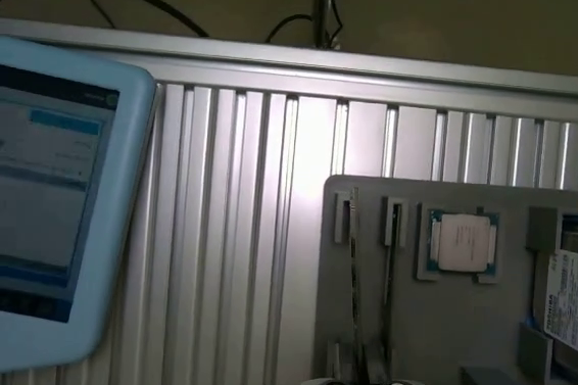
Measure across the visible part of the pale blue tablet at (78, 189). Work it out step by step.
Physical size ≈ 21.0 cm
Endpoints: (78, 53), (78, 358)
Size in the image = 358 - 53 = 305 px
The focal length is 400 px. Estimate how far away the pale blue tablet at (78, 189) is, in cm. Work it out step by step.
Distance from the camera = focal length * physical size / size in the image = 400 * 21.0 / 305 = 27.5 cm
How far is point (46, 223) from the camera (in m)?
0.276
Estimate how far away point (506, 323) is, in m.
0.317
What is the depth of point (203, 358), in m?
0.313
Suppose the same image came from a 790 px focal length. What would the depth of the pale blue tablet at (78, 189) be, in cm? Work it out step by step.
Distance from the camera = focal length * physical size / size in the image = 790 * 21.0 / 305 = 54.4 cm
